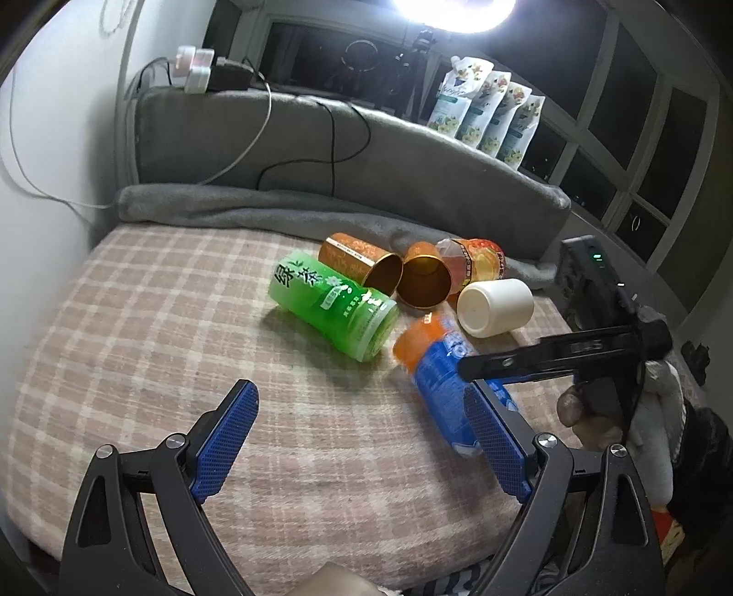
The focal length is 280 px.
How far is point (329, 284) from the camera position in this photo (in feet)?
0.81

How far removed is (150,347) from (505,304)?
378 millimetres

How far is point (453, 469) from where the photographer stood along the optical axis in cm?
20.1

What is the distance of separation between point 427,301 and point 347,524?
267 mm

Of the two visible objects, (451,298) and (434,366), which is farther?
(451,298)

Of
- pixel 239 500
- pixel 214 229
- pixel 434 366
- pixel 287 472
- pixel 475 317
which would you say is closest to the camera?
pixel 239 500

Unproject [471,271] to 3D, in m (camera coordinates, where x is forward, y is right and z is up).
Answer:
(0.344, 0.142, 0.043)

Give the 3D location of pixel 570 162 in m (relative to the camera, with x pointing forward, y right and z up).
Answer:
(1.041, 1.100, 0.749)

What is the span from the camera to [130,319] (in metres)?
0.21

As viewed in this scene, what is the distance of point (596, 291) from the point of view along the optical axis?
0.14 m

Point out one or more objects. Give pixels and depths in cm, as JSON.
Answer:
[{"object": "grey cushion", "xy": [321, 151], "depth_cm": 35.4}, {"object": "white cup", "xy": [495, 307], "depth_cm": 29.7}, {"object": "green cup", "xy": [335, 307], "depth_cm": 23.5}, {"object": "plaid blanket", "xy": [151, 330], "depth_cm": 21.0}, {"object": "orange juice bottle", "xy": [474, 264], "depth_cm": 34.5}]

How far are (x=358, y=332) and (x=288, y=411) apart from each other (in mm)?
85

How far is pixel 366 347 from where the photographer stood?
22.9cm

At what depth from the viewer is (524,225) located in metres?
0.47

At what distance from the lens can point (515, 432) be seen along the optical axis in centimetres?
7.3

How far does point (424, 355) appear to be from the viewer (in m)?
0.23

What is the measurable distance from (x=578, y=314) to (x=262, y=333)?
289 mm

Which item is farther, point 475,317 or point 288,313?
point 475,317
